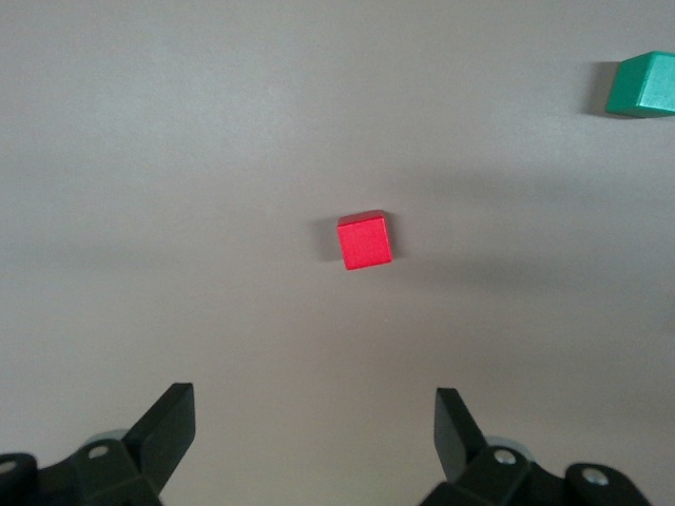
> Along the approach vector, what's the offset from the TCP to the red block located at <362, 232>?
266 mm ahead.
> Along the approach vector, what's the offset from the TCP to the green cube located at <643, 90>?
233 mm ahead.
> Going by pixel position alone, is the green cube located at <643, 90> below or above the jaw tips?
In the image, the green cube located at <643, 90> is above the jaw tips.
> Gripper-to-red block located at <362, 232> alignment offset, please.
The move is 32 mm to the right and 65 mm up.
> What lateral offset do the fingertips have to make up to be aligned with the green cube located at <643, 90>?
293 mm to the right, roughly.
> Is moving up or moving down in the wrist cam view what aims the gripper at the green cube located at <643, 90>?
Move the hand up.
